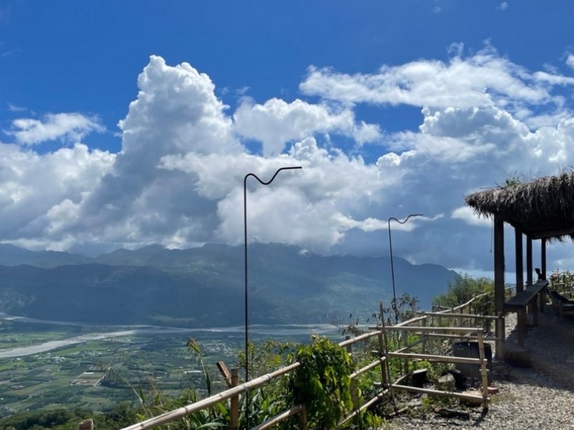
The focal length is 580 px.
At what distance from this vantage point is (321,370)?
17.0 ft

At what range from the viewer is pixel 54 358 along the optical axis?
1640 inches

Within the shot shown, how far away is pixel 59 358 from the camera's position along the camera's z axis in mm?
39735

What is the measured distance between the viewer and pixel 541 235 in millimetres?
16171

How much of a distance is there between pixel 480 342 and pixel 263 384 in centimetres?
316

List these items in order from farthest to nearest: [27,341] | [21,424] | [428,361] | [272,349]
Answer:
[27,341] > [21,424] > [428,361] > [272,349]

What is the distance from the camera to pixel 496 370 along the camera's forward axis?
8.95 meters

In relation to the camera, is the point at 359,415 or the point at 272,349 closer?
the point at 359,415

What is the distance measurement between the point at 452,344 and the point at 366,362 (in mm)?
2213

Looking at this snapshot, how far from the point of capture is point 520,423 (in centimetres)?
649

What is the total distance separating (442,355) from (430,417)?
273 cm

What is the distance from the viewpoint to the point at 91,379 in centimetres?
1982

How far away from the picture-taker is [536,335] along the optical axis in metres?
12.3

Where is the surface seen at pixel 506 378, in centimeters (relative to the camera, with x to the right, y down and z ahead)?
(335, 251, 881)

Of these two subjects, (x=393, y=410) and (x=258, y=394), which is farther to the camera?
(x=393, y=410)

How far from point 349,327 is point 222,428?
5.16 metres

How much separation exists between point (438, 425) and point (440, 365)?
2319 millimetres

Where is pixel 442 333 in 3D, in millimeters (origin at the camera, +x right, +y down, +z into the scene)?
(2412, 1841, 8915)

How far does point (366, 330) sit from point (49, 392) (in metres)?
21.8

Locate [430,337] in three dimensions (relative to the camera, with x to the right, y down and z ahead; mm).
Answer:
(2272, 1945, 9134)

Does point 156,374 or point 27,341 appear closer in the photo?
point 156,374

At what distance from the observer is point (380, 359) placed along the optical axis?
7211mm

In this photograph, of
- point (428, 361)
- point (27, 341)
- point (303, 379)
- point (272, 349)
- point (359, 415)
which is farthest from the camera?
point (27, 341)
